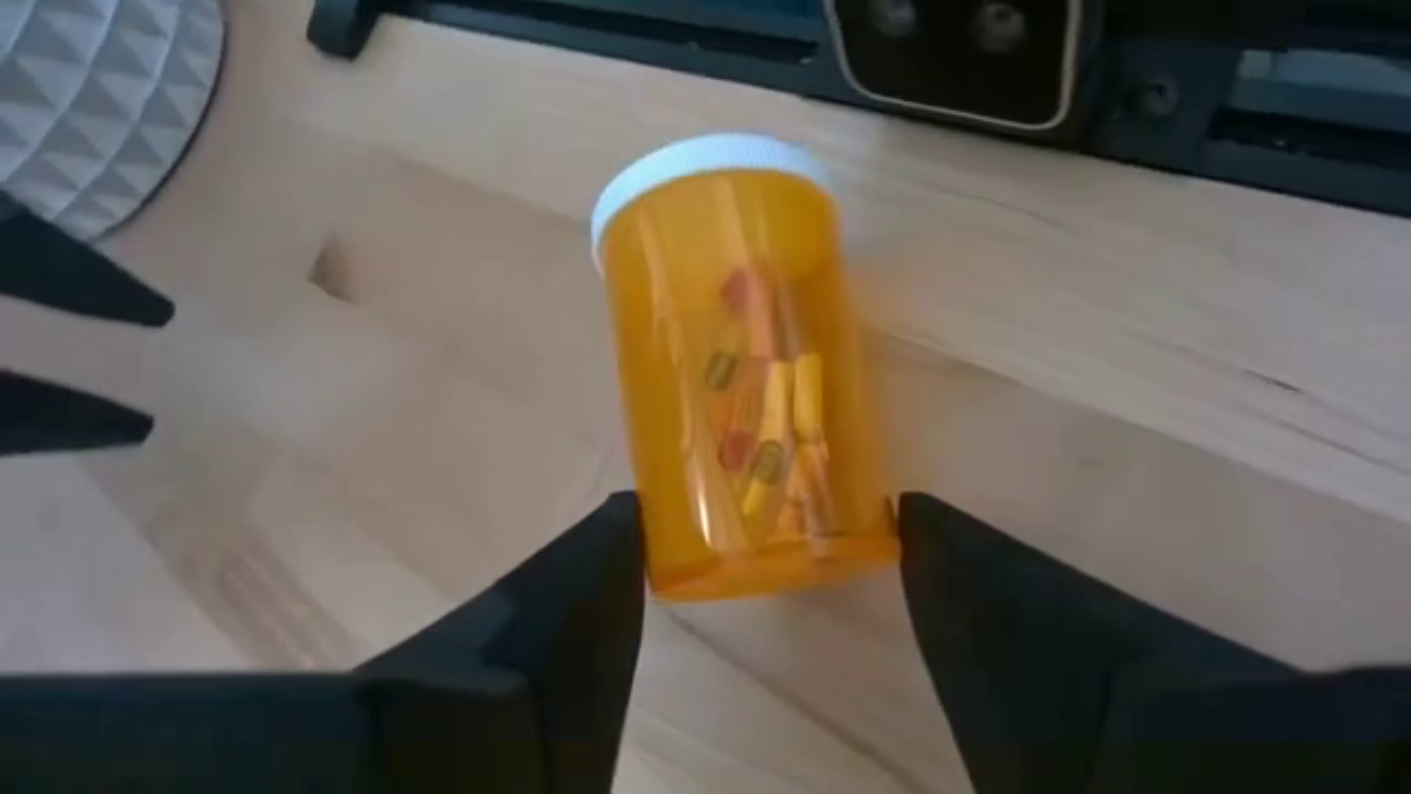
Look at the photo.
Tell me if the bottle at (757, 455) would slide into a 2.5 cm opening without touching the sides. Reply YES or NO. NO
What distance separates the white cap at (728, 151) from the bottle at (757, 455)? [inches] approx. 1.8 in
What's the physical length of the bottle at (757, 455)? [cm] approx. 6.7 cm
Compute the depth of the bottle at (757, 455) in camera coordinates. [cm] approx. 9.7 cm
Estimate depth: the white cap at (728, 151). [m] approx. 0.108 m
